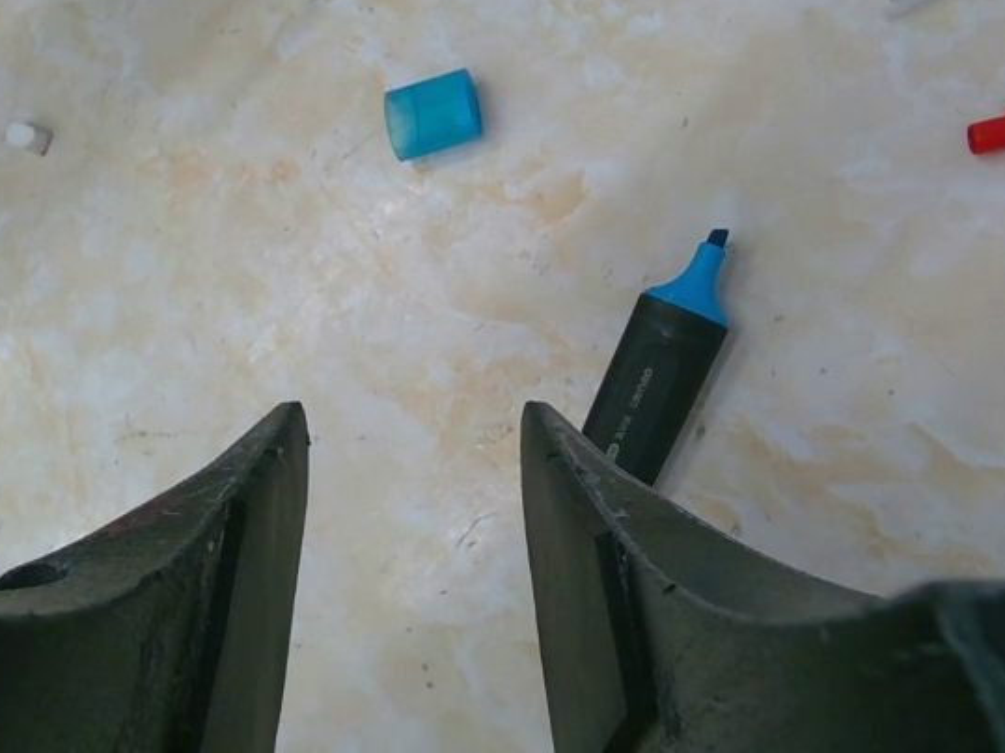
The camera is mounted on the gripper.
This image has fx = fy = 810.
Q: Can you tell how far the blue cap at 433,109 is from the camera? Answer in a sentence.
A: I'd estimate 0.280 meters.
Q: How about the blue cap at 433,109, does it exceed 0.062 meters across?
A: No
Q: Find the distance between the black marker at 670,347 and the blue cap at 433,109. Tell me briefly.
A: Close to 0.116 meters.
